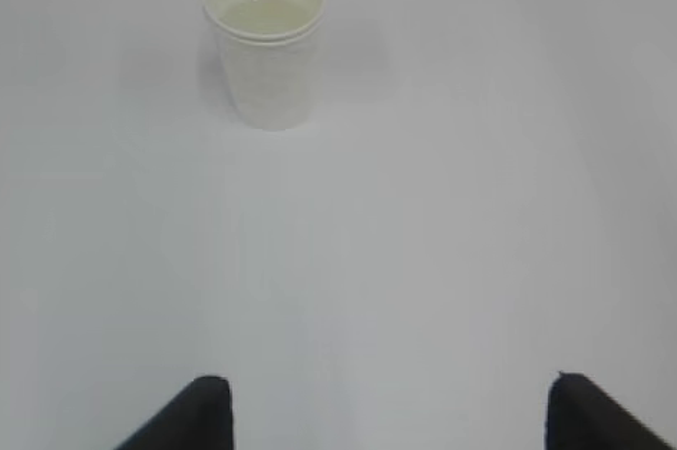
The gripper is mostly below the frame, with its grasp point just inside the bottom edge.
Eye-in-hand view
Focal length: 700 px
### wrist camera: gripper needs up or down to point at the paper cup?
Go up to aim at the paper cup.

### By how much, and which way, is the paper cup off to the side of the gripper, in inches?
For the paper cup: 2.6 inches left.

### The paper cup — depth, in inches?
The depth is 15.5 inches.

